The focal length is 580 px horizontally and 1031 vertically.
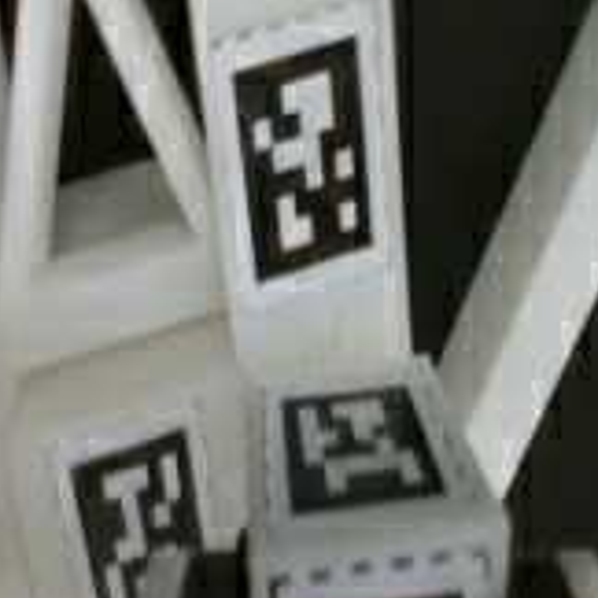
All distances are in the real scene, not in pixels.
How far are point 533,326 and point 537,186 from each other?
0.087ft

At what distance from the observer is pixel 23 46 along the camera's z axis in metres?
0.104

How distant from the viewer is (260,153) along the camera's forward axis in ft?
0.317

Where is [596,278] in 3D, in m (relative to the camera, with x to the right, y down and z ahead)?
(0.094, -0.004, 0.181)

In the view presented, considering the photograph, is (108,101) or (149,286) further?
(108,101)

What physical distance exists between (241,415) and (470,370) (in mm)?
112

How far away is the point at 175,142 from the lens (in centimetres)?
10.4

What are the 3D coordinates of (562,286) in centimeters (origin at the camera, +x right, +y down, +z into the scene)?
(8.4, -0.2, 18.1)

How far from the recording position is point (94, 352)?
110mm

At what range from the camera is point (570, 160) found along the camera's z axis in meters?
0.178

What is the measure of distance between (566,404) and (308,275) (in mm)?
158

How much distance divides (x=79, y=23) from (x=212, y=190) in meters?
0.099

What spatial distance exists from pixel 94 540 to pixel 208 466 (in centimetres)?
2.2

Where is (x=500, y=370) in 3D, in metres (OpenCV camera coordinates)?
(0.065, 0.013, 0.186)

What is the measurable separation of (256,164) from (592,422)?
0.179 meters

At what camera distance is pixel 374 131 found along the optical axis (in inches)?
3.81

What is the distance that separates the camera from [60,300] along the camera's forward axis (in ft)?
0.354

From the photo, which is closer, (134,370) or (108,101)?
(134,370)

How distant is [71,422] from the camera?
10.5cm

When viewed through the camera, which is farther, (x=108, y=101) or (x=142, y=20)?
(x=108, y=101)

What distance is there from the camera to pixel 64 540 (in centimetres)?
10.8
